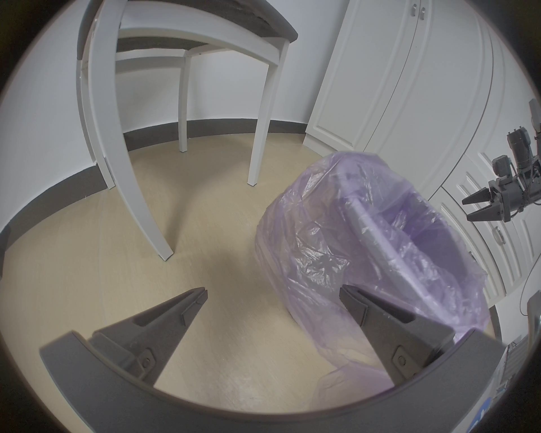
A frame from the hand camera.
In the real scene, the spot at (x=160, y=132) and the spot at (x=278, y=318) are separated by 84.5 centimetres, point to point.
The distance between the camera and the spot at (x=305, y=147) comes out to 89.5 centimetres.
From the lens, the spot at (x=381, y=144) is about 55.2 centimetres away.
